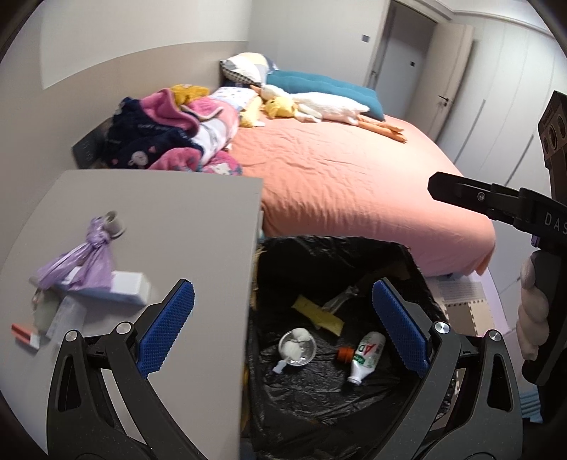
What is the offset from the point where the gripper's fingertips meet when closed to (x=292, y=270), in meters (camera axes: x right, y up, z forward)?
(0.017, -0.056, 0.304)

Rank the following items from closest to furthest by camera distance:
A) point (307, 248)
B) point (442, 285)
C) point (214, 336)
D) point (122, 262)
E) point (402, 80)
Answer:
point (214, 336) → point (122, 262) → point (307, 248) → point (442, 285) → point (402, 80)

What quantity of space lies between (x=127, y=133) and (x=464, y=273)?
1.896m

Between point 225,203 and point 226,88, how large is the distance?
4.741 feet

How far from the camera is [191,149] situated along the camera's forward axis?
1.471ft

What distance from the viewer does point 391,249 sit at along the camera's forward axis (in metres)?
0.410

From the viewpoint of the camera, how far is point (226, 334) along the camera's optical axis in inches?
7.47

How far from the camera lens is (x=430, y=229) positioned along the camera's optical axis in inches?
34.02

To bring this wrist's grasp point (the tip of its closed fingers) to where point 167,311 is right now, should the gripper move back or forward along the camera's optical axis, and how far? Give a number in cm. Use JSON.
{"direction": "back", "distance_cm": 5.3}

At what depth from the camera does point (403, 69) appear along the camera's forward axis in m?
2.777

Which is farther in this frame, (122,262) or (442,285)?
(442,285)

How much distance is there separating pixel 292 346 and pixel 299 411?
160 millimetres

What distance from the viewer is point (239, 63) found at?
132.7 centimetres

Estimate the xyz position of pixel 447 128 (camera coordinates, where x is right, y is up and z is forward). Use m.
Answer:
(1.899, 1.123, 1.832)

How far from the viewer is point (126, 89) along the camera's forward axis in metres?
0.458

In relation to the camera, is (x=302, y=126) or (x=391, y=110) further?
(x=391, y=110)

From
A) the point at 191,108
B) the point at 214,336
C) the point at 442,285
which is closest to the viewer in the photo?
the point at 214,336

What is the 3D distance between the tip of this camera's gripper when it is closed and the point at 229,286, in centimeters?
11.6

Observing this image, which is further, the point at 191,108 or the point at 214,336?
the point at 191,108

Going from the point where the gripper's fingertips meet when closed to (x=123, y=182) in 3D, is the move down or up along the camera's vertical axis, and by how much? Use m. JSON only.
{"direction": "up", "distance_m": 0.111}

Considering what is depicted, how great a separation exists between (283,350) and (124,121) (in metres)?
0.655

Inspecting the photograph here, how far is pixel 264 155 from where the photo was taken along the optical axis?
3.046 feet

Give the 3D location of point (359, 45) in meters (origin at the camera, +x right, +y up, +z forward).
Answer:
(0.939, 2.238, 1.912)

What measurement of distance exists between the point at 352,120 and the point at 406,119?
2234 millimetres

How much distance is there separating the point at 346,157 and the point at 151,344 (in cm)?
112.2

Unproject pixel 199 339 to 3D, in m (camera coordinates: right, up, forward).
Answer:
(-0.083, -0.111, 0.181)

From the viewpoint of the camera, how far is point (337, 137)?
119.5 cm
